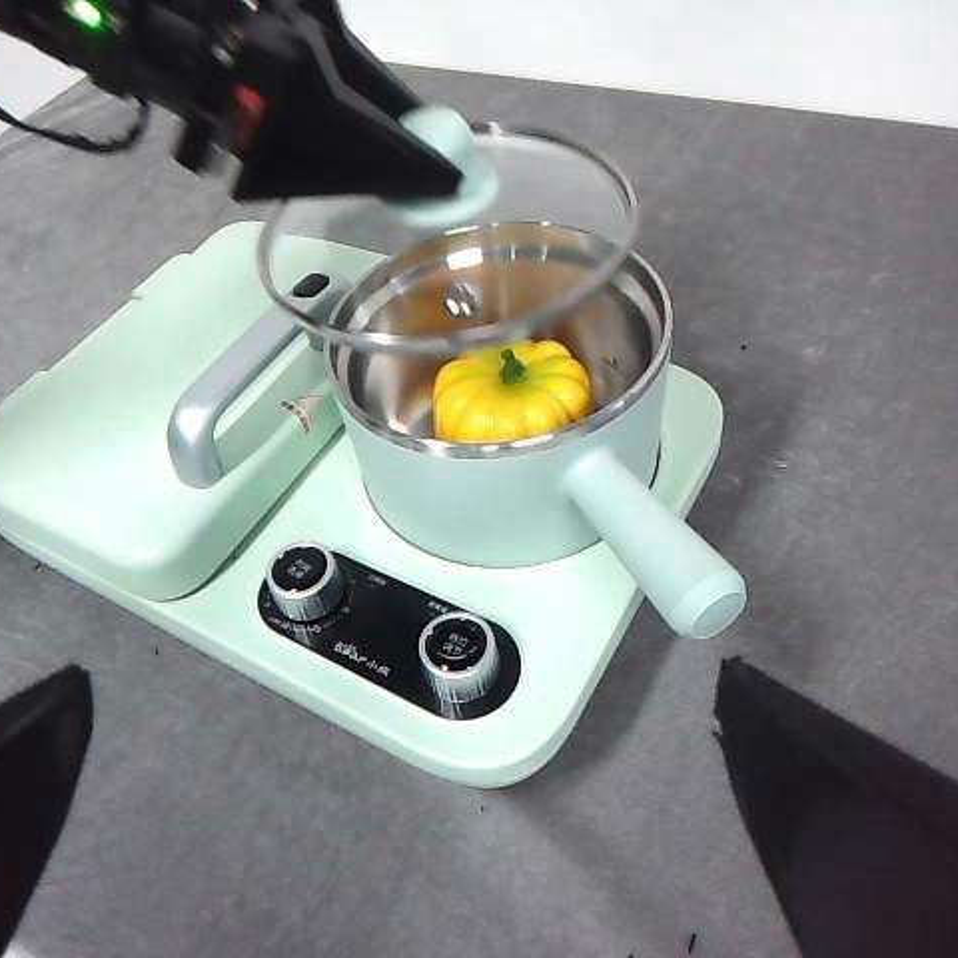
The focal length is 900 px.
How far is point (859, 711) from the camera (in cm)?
40.6
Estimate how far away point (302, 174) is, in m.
0.346
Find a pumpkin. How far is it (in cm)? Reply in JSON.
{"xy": [511, 390], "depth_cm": 42.3}
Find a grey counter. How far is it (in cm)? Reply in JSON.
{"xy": [869, 300], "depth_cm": 57.2}
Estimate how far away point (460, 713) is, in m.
0.374
